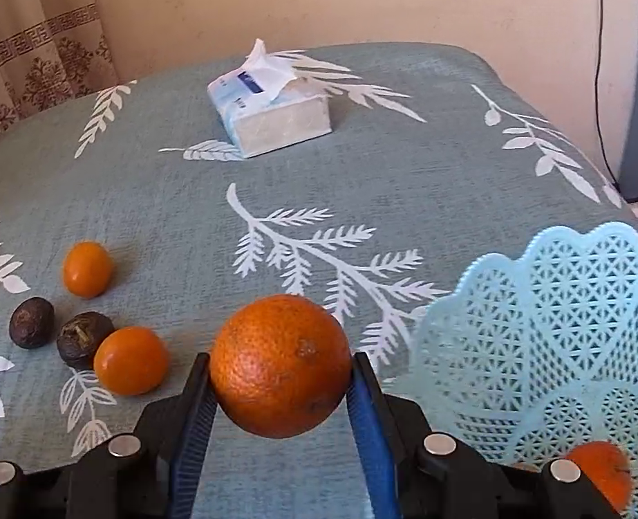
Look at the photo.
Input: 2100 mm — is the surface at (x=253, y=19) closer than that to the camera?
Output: Yes.
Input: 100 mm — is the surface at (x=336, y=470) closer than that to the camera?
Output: No.
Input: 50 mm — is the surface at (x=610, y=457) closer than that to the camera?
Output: No.
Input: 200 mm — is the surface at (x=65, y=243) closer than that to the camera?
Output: No.
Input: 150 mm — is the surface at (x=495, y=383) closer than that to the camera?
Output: No.
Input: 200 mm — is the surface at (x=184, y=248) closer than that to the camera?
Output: No.
